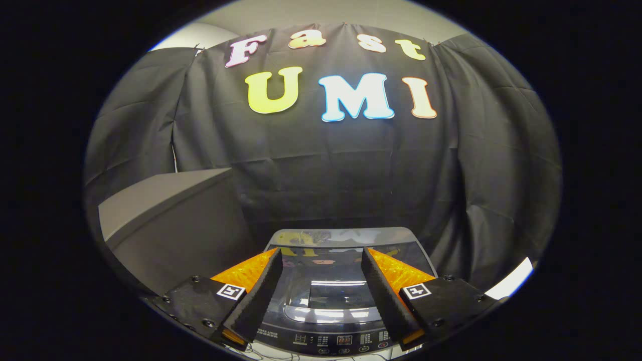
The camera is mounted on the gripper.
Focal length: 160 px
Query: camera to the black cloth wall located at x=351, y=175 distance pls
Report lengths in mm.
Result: 793 millimeters.
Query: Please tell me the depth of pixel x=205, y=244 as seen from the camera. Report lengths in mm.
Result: 205 millimeters.
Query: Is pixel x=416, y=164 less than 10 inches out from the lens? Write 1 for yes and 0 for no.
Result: 0
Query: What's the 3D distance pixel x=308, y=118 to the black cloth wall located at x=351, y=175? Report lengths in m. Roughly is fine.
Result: 0.38 meters.
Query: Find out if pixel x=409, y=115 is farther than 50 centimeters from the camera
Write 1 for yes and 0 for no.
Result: 1
